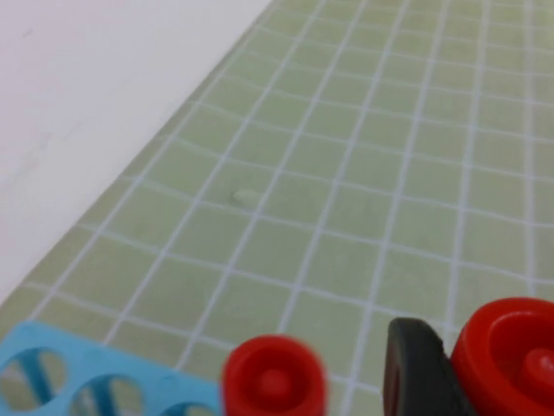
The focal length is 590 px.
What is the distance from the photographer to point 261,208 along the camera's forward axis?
1.159 feet

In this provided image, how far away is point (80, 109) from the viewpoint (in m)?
0.32

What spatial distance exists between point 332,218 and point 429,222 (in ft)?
0.19

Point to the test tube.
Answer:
[528, 365]

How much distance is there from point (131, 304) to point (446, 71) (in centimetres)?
33.1

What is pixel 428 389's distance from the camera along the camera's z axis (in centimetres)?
8.6

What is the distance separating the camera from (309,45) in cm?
52.3

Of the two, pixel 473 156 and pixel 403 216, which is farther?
pixel 473 156

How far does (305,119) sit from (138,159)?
12.4 cm

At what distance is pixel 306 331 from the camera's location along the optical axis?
0.933 ft

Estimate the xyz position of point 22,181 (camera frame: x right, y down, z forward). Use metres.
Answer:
(-0.124, -0.013, 0.289)

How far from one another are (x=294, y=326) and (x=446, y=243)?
0.11m

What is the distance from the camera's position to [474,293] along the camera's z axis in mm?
307

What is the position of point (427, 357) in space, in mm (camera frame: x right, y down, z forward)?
(24, 24, 96)

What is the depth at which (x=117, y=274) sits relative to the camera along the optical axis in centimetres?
31.4

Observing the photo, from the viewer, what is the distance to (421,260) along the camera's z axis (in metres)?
0.32

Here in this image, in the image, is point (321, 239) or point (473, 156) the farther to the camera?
point (473, 156)

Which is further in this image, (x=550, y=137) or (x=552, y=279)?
(x=550, y=137)
